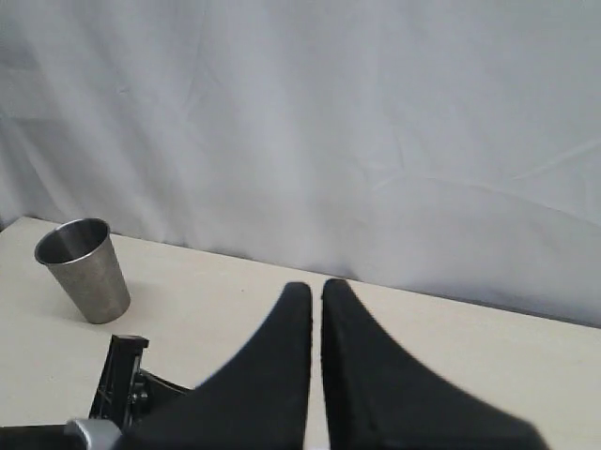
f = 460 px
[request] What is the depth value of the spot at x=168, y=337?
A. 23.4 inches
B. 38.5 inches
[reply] A.
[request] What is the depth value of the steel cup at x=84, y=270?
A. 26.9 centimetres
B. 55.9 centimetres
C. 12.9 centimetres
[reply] B.
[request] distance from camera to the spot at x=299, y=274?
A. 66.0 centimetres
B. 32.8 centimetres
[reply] A.
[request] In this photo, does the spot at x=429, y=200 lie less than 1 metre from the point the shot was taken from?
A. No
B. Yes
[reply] B.
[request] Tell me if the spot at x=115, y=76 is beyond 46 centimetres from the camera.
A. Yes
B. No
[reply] A.
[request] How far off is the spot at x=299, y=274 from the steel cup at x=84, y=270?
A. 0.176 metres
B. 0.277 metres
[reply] B.
